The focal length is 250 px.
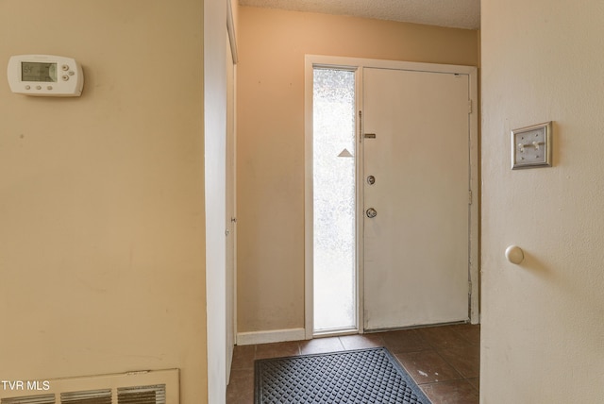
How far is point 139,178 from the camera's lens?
0.72m

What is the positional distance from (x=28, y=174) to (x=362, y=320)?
2.07 metres

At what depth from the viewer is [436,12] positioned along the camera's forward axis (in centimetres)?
194

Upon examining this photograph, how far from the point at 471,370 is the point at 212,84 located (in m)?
2.15

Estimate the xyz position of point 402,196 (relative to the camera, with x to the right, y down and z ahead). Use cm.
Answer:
(82, -4, 208)

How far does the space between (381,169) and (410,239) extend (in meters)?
0.62

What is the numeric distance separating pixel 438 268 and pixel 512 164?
1549mm

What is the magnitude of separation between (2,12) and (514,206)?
1568mm

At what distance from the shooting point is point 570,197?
0.66 m

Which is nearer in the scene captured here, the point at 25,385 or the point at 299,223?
the point at 25,385

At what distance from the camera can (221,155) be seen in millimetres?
1165

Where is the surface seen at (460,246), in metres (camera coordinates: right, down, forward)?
(1.34, 0.38, 2.15)

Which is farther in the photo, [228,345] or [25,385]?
[228,345]

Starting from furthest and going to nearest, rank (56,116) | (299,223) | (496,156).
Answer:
(299,223)
(496,156)
(56,116)

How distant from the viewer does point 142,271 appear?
2.39ft

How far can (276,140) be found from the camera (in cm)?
191

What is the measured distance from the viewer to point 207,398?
29.3 inches

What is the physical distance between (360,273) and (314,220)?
1.83 feet

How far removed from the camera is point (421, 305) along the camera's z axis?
2.11m

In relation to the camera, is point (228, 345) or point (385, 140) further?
point (385, 140)

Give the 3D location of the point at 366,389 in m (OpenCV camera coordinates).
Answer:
(0.37, 1.06, 1.43)

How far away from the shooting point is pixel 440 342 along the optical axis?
6.26 ft

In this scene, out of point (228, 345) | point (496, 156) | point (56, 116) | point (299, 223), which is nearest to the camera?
point (56, 116)
